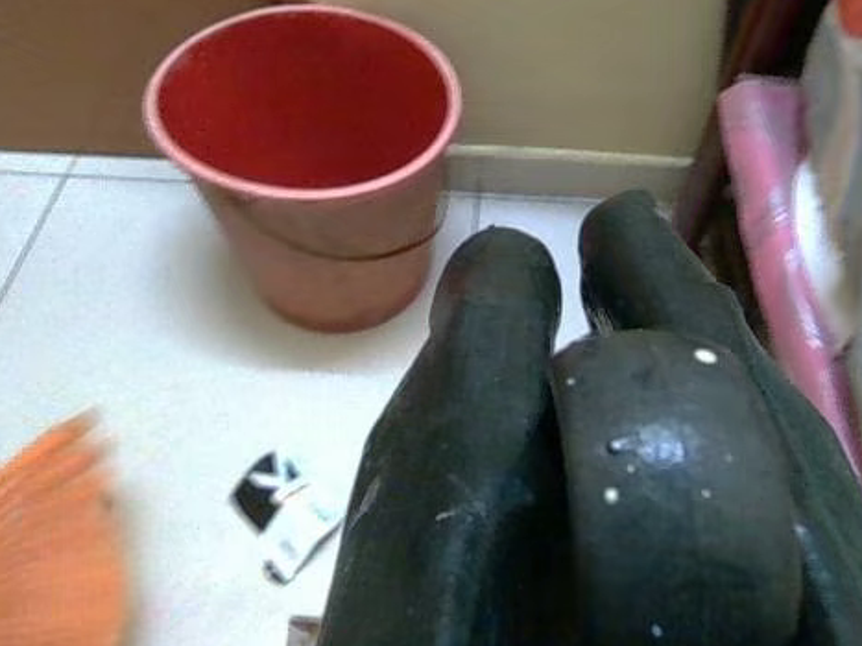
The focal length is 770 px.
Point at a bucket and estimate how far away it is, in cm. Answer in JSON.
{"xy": [309, 115], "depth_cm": 87.2}
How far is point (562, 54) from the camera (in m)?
0.85
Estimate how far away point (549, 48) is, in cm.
84.2
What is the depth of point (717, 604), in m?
0.06
